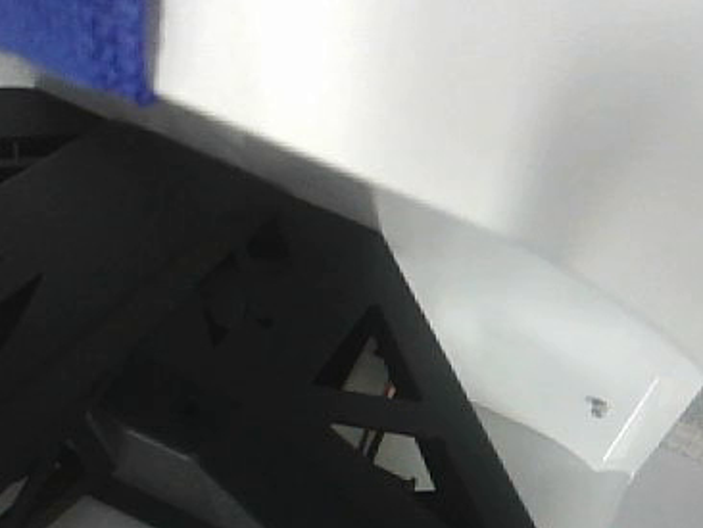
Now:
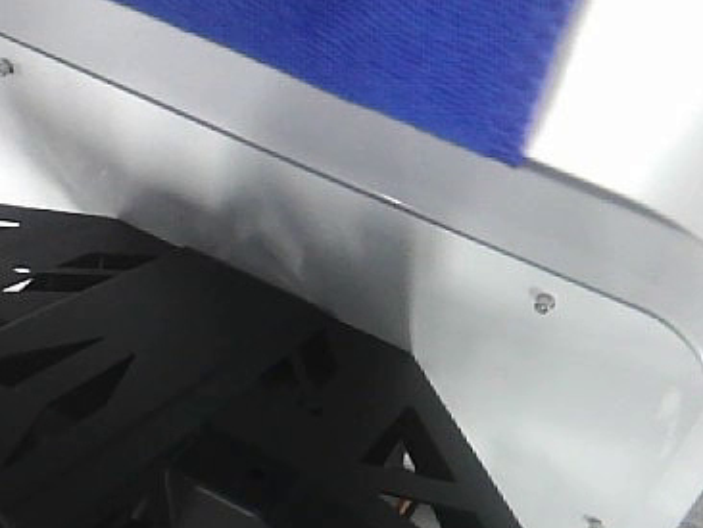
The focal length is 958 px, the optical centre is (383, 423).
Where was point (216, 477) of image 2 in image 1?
[145, 415]
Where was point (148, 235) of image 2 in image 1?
[71, 106]
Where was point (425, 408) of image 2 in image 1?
[392, 302]
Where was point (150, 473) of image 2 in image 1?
[66, 421]
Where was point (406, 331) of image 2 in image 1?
[372, 207]
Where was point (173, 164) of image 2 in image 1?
hidden
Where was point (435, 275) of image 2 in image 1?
hidden
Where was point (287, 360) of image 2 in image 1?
[231, 256]
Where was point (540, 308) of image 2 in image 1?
hidden
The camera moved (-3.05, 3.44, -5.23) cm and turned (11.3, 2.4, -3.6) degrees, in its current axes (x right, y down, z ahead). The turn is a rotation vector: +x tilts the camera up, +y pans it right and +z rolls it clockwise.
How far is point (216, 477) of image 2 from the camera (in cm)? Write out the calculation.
In image 1: (145, 415)
Lens distortion: small
With the camera's turn undone = (145, 415) rotated by (-11.3, -2.4, 3.6) degrees = (92, 590)
Parallax in x = 92 − 216 = -124 px
Pixels from centre = 92 − 383 = -291 px
Depth = (focal length × move right − pixels from centre × move ahead) ÷ parallax = (958 × (-3.05) − (-291) × (-5.23)) ÷ (-124) = (-2921.9 − 1521.93) ÷ (-124) = -4443.83 ÷ (-124) = 35.8 cm
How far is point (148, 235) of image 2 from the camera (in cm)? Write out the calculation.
In image 1: (71, 106)
Lens distortion: small
With the camera's turn undone = (71, 106) rotated by (-11.3, -2.4, 3.6) degrees = (56, 283)
Parallax in x = 56 − 148 = -92 px
Pixels from centre = 56 − 383 = -327 px
Depth = (focal length × move right − pixels from centre × move ahead) ÷ parallax = (958 × (-3.05) − (-327) × (-5.23)) ÷ (-92) = (-2921.9 − 1710.21) ÷ (-92) = -4632.11 ÷ (-92) = 50.3 cm
